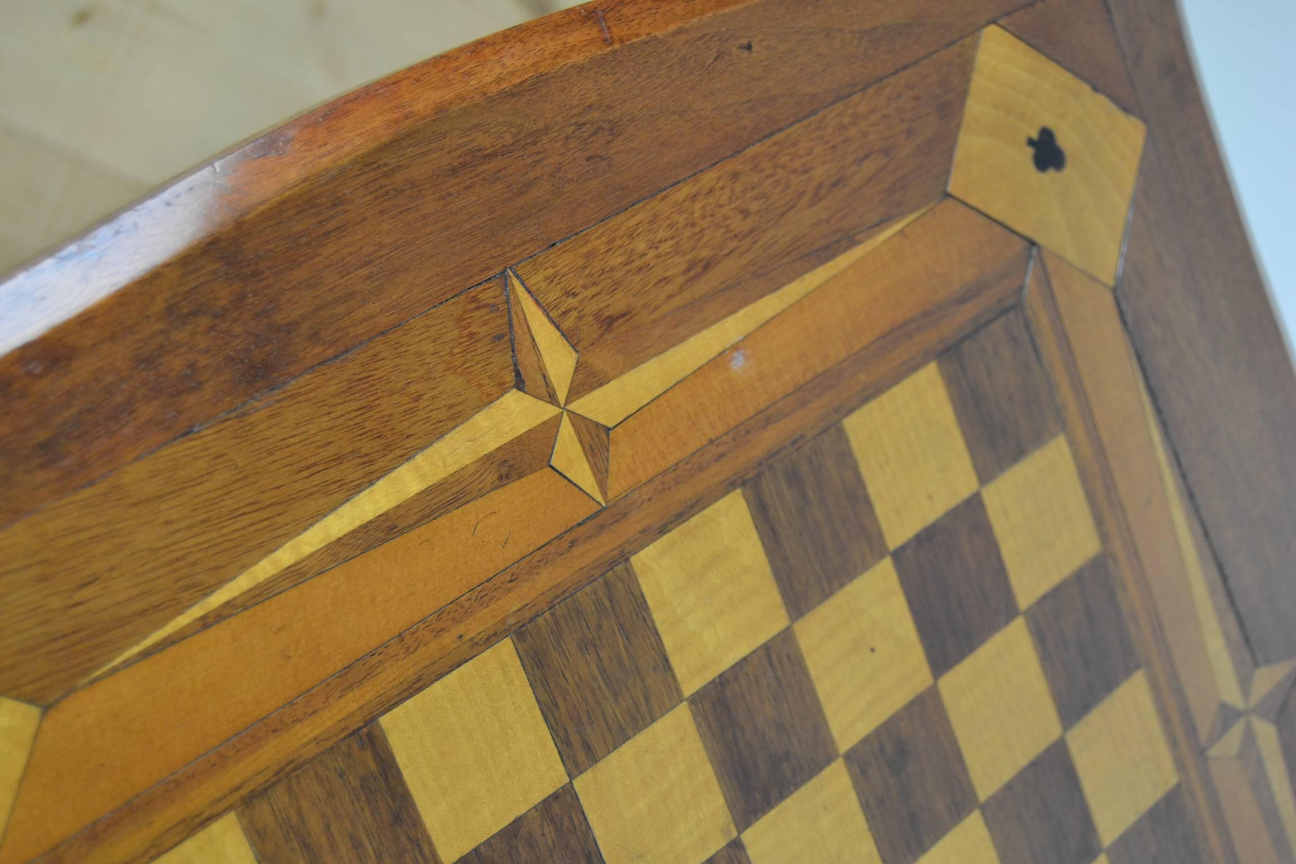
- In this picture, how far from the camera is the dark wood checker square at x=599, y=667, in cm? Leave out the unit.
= 38.7
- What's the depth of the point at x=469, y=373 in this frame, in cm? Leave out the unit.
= 35.8
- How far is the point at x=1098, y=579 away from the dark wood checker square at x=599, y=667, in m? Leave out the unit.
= 0.185
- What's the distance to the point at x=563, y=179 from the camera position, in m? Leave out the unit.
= 0.353
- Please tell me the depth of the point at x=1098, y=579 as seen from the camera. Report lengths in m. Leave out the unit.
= 0.469
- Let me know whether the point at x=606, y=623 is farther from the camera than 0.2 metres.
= Yes.
